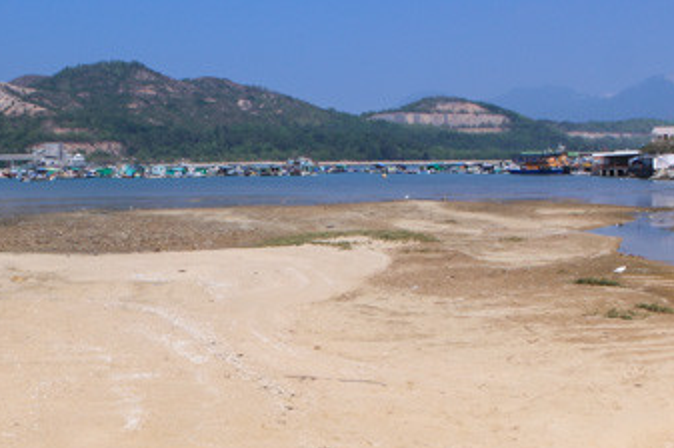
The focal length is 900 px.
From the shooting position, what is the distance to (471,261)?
26579 mm

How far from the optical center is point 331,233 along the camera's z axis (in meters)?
35.2

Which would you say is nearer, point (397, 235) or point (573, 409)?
point (573, 409)

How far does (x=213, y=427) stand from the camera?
26.4ft

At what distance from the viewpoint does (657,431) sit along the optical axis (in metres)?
9.13

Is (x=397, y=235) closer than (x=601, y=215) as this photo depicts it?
Yes

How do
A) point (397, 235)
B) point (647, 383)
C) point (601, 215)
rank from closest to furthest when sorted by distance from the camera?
1. point (647, 383)
2. point (397, 235)
3. point (601, 215)

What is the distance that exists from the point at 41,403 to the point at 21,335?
3.38 m

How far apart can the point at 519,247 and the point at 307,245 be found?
24.8 ft

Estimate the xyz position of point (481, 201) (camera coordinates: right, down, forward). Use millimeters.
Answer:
(9944, -1510, 65903)

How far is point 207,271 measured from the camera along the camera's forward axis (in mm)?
20439

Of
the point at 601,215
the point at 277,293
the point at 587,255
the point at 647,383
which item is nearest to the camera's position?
the point at 647,383

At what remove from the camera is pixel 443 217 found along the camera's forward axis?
157ft

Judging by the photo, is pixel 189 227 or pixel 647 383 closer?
pixel 647 383

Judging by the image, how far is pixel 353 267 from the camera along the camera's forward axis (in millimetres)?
23268

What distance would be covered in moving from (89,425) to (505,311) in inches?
400

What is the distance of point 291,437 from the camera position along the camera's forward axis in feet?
26.2

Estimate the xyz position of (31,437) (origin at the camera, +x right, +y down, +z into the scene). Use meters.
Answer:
(-2.63, 1.83, 7.38)

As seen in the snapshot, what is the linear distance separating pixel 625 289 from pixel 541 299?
2937 mm

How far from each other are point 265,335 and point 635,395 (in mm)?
5013

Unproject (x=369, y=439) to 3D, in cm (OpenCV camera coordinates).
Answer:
(27, 195, 812)

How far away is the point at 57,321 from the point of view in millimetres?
12727

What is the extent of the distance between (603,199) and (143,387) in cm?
6485
